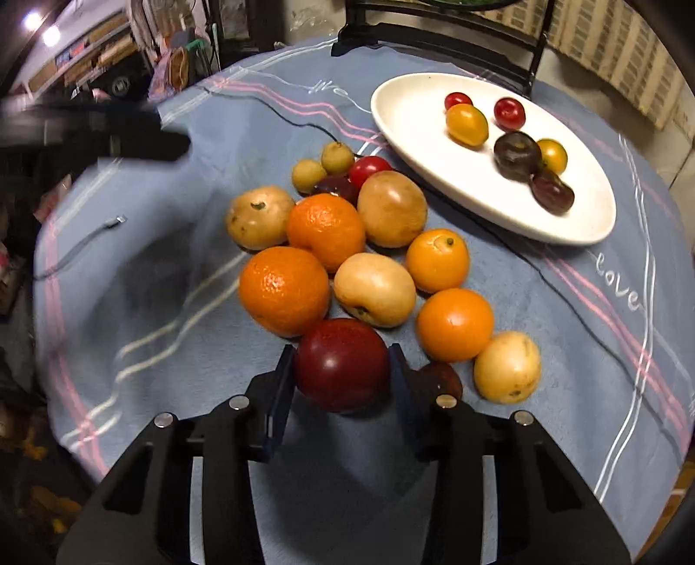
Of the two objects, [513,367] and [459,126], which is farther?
[459,126]

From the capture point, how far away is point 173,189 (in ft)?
0.66

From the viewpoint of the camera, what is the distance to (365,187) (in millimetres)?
143

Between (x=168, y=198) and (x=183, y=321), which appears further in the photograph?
(x=168, y=198)

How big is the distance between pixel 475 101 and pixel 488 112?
0.02 m

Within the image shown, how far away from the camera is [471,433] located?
60mm

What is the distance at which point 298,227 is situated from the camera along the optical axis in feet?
0.45

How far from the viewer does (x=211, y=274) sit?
0.16 meters

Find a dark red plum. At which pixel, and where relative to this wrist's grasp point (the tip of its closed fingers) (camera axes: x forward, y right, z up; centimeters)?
(342, 364), offset (-3.0, -0.2, 0.6)

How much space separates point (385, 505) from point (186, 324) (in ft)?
0.50

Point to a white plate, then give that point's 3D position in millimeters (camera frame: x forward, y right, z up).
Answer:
(435,170), at (146, 55, 69)

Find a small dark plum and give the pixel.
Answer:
(443, 378)

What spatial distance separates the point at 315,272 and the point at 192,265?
98 millimetres

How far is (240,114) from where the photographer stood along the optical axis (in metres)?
0.25

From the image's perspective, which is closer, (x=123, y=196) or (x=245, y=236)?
(x=245, y=236)

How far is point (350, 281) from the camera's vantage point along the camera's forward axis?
0.12 metres

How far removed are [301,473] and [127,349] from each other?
135 millimetres

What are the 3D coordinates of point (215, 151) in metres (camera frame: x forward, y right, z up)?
(0.219, -0.127, 0.132)

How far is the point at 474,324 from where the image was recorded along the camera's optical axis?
111 mm

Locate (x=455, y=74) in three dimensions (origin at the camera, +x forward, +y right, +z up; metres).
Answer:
(0.308, 0.182, 0.344)
